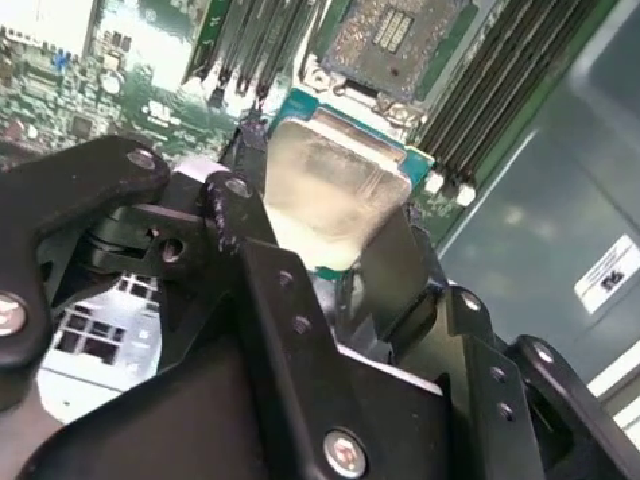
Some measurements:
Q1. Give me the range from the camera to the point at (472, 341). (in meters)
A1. 0.102 m

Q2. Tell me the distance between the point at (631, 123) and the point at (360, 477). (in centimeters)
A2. 22.2 cm

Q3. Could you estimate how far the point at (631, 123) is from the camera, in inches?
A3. 9.0 in

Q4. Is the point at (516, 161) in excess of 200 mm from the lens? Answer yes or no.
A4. Yes

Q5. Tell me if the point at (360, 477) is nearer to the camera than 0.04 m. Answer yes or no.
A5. No

